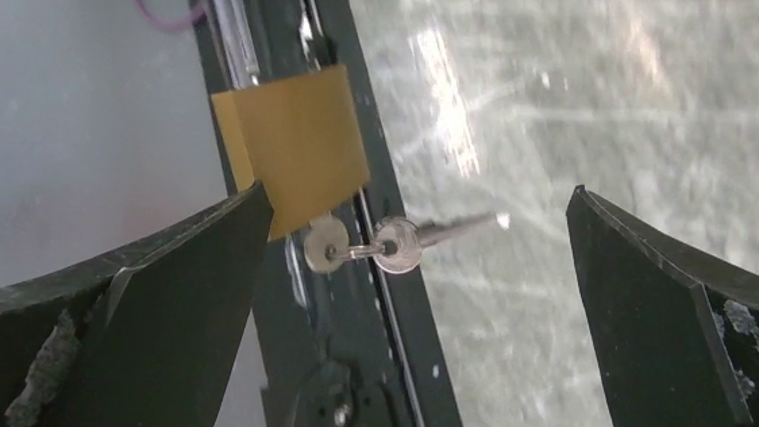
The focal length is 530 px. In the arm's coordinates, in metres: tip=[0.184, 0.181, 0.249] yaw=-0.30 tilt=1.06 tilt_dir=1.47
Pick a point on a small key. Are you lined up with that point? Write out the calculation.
Small key: at (403, 238)
Spot straight below the gripper: (548, 212)
Gap right in the image ≈ -0.016 m
Gap up in the image ≈ -0.011 m
Image right, in the arm's axes = (cos(yaw), sin(yaw)) = (cos(-0.30), sin(-0.30)) = (0.955, -0.296)
Image up, in the arm's axes = (-sin(yaw), cos(yaw)) = (0.296, 0.955)
Move = gap right × image right + gap up × image up = -0.016 × (0.955, -0.296) + (-0.011) × (0.296, 0.955) = (-0.019, -0.006) m
New position = tip + move = (0.184, 0.181) + (-0.019, -0.006) = (0.165, 0.175) m
Length of the move = √((-0.019)² + (-0.006)²) = 0.01992 m
Lined up (within 0.02 m)? 0.01992 < 0.02, so yes
